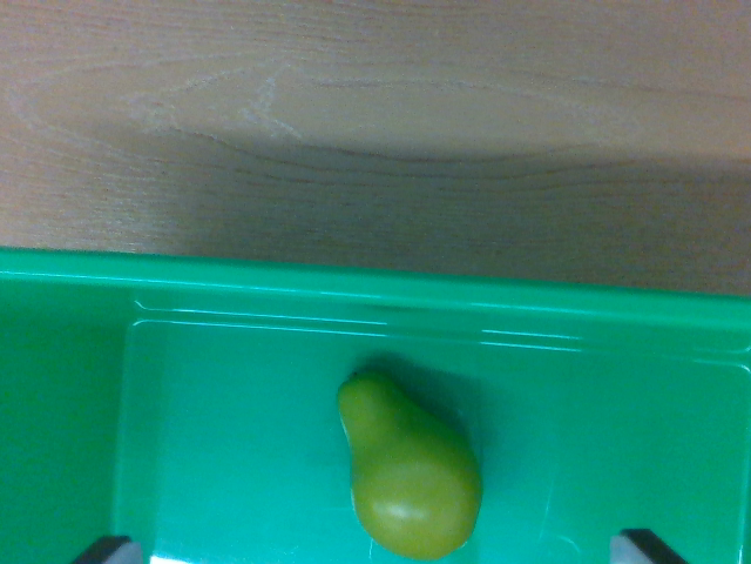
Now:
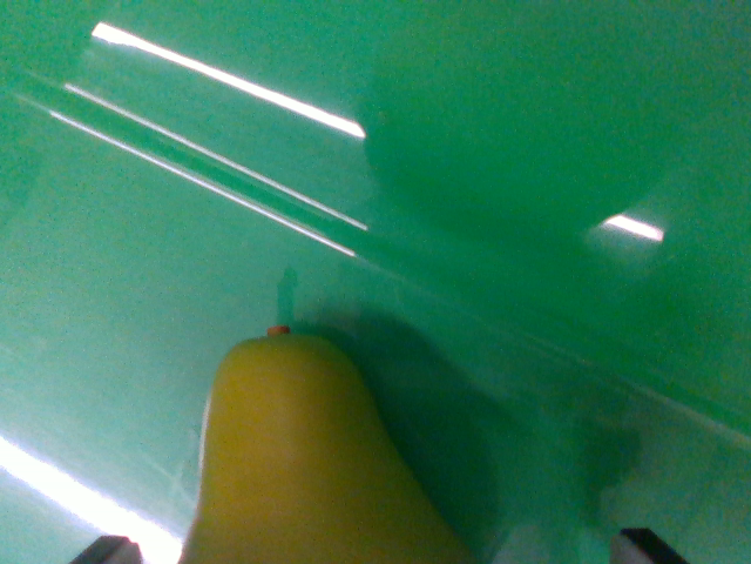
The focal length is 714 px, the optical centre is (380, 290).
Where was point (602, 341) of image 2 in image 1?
[475, 330]
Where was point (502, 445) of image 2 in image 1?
[453, 385]
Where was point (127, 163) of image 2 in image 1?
[266, 334]
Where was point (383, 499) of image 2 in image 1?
[411, 418]
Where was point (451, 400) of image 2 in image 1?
[427, 375]
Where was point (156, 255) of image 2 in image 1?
[291, 365]
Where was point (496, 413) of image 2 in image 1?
[446, 373]
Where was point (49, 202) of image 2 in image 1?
[242, 361]
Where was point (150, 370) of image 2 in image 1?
[307, 410]
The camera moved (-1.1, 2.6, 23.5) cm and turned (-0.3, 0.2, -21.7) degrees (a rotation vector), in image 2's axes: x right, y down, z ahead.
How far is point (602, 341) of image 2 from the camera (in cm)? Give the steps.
In image 1: (475, 330)
Lens distortion: small
With the camera's turn undone = (475, 330) rotated by (0.3, -0.2, 21.7) degrees = (452, 358)
Parallax in x = 452 - 602 = -150 px
Pixels from centre = 452 - 380 = 72 px
Depth = (focal length * move right - pixels from centre * move ahead) / parallax = (714 * (-1.1) - 72 * 23.5) / (-150) = (-785.4 - 1692) / (-150) = -2477.4 / (-150) = 16.5 cm
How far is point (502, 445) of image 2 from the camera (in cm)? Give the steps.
In image 1: (453, 385)
Lens distortion: small
With the camera's turn undone = (453, 385) rotated by (0.3, -0.2, 21.7) degrees = (411, 401)
Parallax in x = 411 - 502 = -91 px
Pixels from centre = 411 - 380 = 31 px
Depth = (focal length * move right - pixels from centre * move ahead) / parallax = (714 * (-1.1) - 31 * 23.5) / (-91) = (-785.4 - 728.5) / (-91) = -1513.9 / (-91) = 16.6 cm
